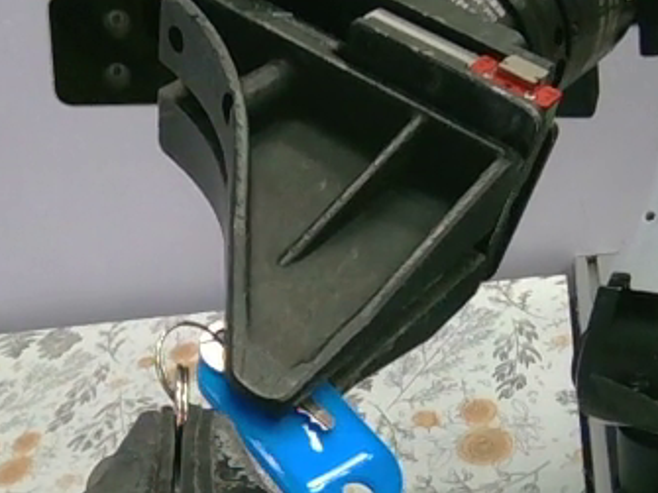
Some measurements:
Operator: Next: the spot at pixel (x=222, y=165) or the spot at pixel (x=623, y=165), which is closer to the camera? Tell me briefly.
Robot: The spot at pixel (x=222, y=165).
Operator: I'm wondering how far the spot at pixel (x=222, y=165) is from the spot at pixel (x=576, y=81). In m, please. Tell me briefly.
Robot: ~0.132 metres
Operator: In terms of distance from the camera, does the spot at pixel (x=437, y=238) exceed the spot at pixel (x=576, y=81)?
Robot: no
